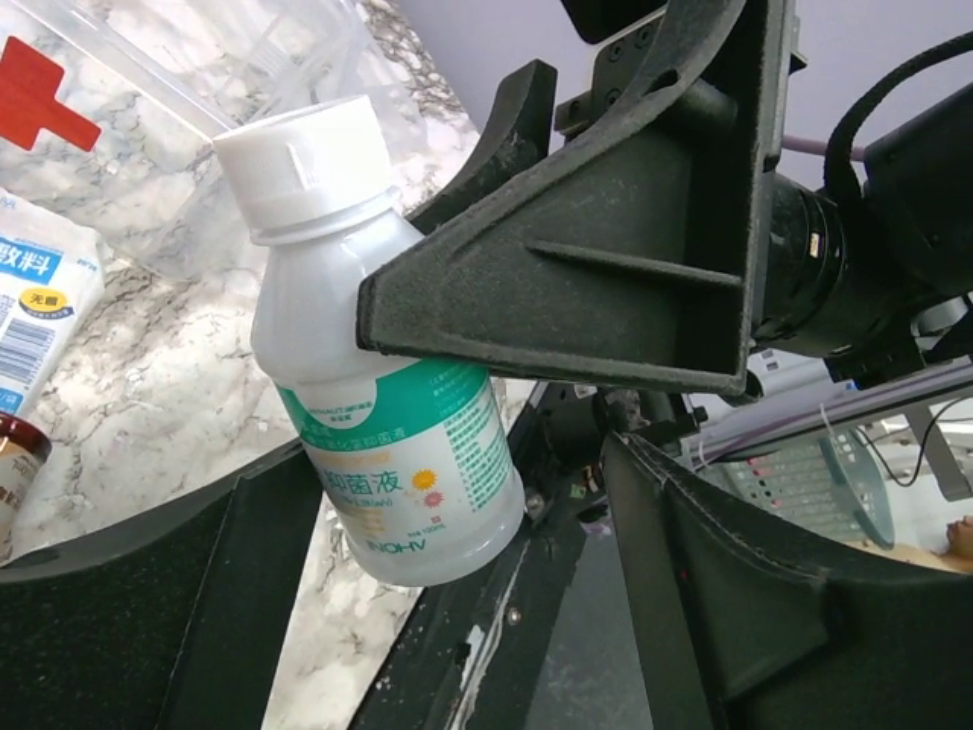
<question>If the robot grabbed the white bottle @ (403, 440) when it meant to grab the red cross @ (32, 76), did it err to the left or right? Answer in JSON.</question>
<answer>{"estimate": "right"}</answer>
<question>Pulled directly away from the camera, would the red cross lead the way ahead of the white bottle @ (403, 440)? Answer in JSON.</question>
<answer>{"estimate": "yes"}</answer>
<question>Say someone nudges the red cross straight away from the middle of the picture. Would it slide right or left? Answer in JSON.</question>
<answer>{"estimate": "left"}</answer>
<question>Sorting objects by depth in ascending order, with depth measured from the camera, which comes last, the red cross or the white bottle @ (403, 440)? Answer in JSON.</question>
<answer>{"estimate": "the red cross"}</answer>
